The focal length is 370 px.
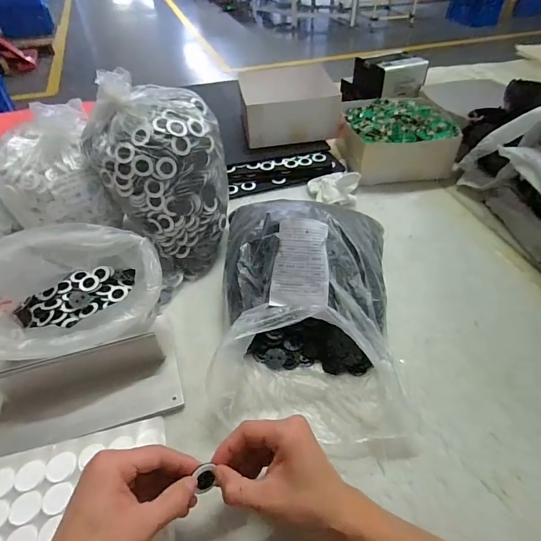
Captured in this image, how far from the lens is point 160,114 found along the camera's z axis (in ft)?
1.62

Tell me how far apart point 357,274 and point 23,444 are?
42.3 cm

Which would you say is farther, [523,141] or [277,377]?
[523,141]

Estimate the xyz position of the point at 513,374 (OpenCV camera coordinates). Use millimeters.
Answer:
(310, 133, 471)

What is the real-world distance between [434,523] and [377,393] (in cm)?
13.1

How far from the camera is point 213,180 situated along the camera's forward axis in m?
0.54

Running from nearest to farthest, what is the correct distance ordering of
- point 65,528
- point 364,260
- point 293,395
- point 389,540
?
point 65,528, point 389,540, point 293,395, point 364,260

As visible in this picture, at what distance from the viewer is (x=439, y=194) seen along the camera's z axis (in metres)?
0.74

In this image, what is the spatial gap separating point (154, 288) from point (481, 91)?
1208 mm

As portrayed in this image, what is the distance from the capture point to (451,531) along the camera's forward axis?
0.35m

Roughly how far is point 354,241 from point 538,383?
0.955 feet

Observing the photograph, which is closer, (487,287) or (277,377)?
(277,377)

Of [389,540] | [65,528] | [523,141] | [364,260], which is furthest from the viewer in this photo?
[523,141]

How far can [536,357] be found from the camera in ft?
1.60

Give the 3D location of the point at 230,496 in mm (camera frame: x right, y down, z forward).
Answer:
(-32, 181, 296)

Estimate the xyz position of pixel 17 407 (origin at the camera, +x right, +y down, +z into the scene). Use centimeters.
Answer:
(-28.5, 15.4, 41.5)

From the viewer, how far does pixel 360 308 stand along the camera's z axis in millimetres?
443

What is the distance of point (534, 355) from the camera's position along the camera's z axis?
490 millimetres

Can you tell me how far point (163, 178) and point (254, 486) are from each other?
0.38m

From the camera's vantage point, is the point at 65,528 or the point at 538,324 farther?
the point at 538,324

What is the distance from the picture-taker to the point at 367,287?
0.47m

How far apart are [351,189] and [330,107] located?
19.0 centimetres

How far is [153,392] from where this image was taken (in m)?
0.43
